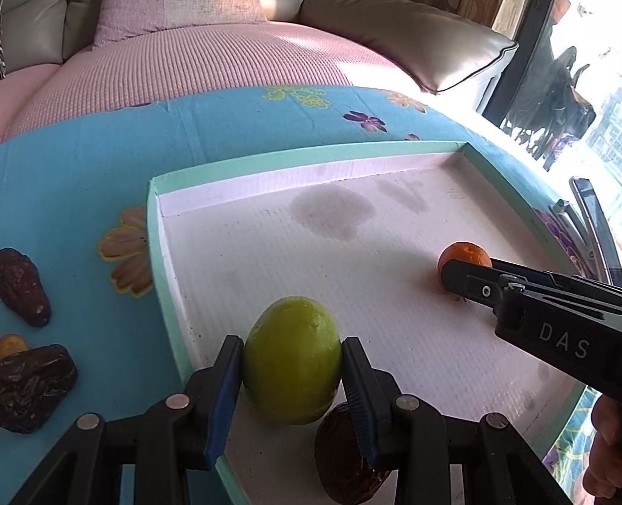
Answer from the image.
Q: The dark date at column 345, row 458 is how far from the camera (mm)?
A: 94 mm.
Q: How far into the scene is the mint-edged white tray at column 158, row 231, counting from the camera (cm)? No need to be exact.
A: The depth is 13 cm.
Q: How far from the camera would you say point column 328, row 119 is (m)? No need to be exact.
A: Around 0.30 m.
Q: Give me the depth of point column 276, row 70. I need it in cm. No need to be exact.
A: Looks like 38 cm.
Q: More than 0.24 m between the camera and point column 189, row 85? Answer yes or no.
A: Yes
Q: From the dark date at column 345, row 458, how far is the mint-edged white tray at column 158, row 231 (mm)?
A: Around 129 mm, point to point.
